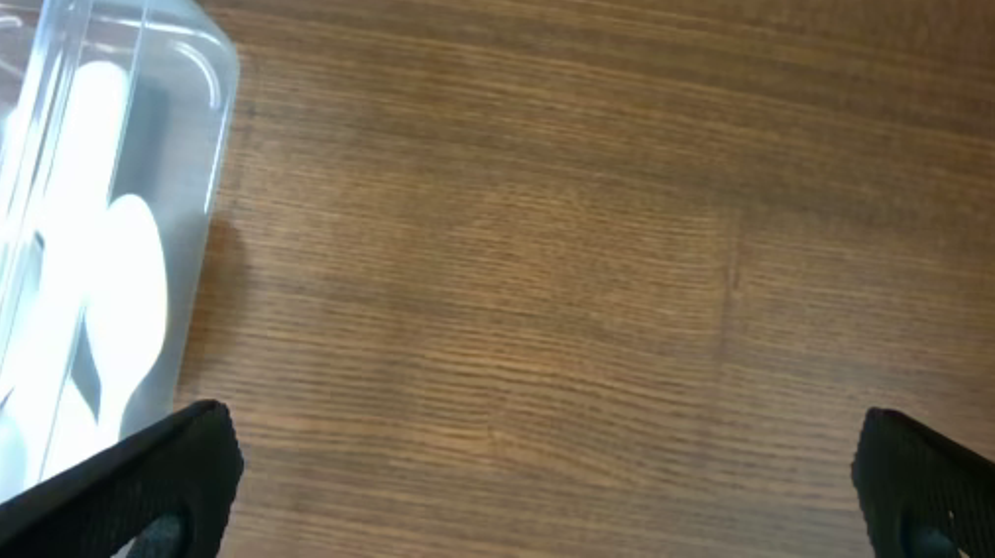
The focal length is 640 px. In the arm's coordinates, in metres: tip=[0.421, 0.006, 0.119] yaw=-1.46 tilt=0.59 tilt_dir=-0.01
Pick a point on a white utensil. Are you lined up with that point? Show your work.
White utensil: at (128, 276)
Spot straight below the gripper: (516, 360)
Gap right in the picture ~ -0.123 m
Gap up in the picture ~ 0.028 m
Picture right, in the arm's axes = (cos(yaw), sin(yaw)) = (cos(-1.46), sin(-1.46)) = (0.111, -0.994)
Picture up, in the arm's axes = (-sin(yaw), cos(yaw)) = (0.994, 0.111)
Move = gap right * picture right + gap up * picture up = -0.123 * (0.111, -0.994) + 0.028 * (0.994, 0.111) = (0.014, 0.125) m
New position = tip + move = (0.421, 0.006) + (0.014, 0.125) = (0.435, 0.131) m
Distance to move = sqrt(0.014**2 + 0.125**2) = 0.126 m
Lined up (within 0.02 m)? 0.126 >= 0.02, so no
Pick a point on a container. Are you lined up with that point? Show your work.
Container: at (59, 10)
Spot straight below the gripper: (516, 360)
Gap right in the picture ~ -0.099 m
Gap up in the picture ~ 0.079 m
Picture right, in the arm's axes = (cos(yaw), sin(yaw)) = (cos(-1.46), sin(-1.46)) = (0.111, -0.994)
Picture up, in the arm's axes = (-sin(yaw), cos(yaw)) = (0.994, 0.111)
Move = gap right * picture right + gap up * picture up = -0.099 * (0.111, -0.994) + 0.079 * (0.994, 0.111) = (0.068, 0.107) m
New position = tip + move = (0.421, 0.006) + (0.068, 0.107) = (0.489, 0.113) m
Distance to move = sqrt(0.068**2 + 0.107**2) = 0.127 m
Lined up (within 0.02 m)? 0.127 >= 0.02, so no
